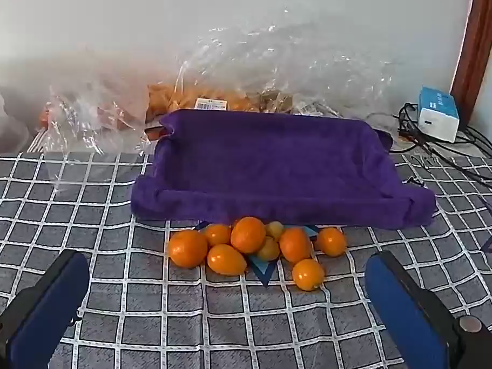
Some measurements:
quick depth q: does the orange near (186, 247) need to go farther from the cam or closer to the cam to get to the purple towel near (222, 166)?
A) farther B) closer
A
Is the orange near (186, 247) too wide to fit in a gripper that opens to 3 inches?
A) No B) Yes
A
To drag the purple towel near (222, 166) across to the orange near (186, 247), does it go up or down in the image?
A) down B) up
A
